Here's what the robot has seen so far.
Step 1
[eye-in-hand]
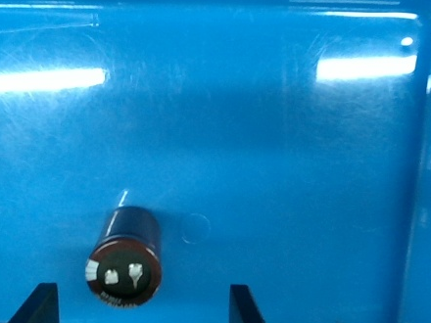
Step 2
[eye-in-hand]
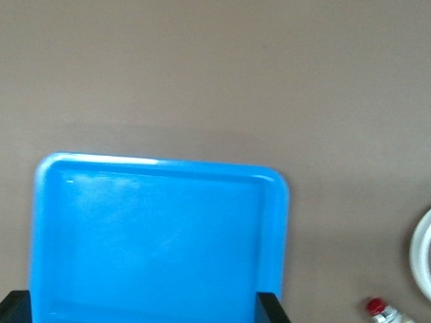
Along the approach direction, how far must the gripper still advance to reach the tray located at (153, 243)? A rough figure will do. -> About 14 in.
